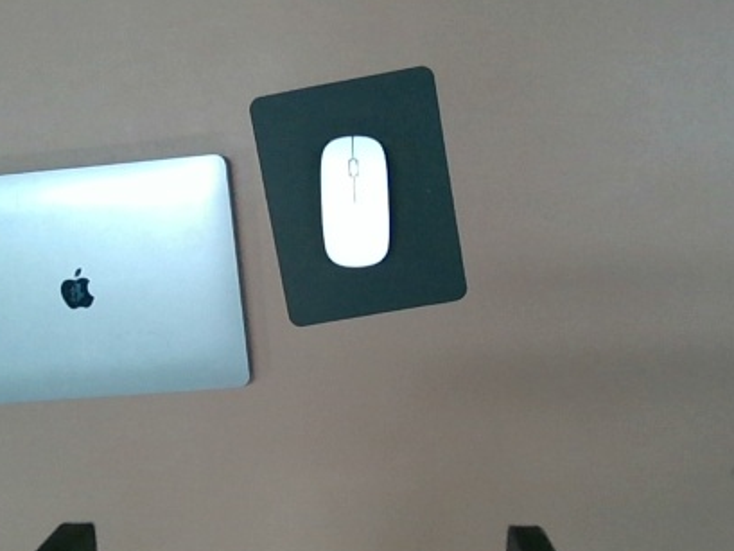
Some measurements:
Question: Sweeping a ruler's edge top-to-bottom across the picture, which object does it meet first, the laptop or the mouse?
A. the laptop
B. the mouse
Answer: B.

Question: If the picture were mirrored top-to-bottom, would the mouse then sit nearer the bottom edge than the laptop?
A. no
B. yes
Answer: B.

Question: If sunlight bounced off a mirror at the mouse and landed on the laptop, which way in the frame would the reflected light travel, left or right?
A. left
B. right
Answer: A.

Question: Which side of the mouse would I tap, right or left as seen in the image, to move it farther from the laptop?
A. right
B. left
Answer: B.

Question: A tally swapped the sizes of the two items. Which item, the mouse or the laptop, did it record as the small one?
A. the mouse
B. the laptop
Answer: B.

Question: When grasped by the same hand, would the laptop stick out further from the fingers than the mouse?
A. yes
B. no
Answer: A.

